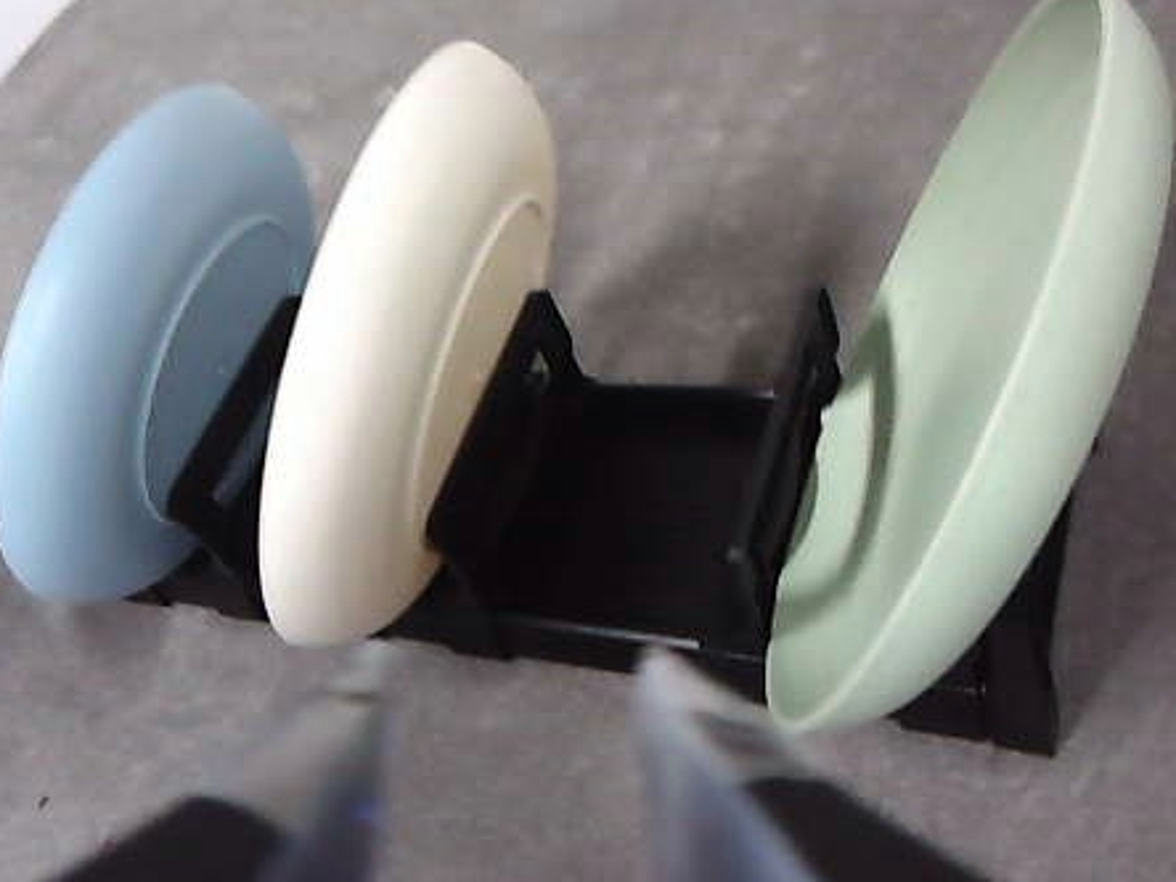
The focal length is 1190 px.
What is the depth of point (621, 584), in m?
0.42
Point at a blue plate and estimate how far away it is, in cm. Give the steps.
Location: (184, 234)
Opposite edges: (35, 592), (242, 99)
Span in pixels = √((242 − 35)² + (592 − 99)²) = 535 px
True span ≈ 19.0 cm
Distance = focal length × true span / span in pixels = 1190 × 19.0 / 535 = 42.3 cm
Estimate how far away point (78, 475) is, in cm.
39.3
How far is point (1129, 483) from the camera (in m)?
0.37
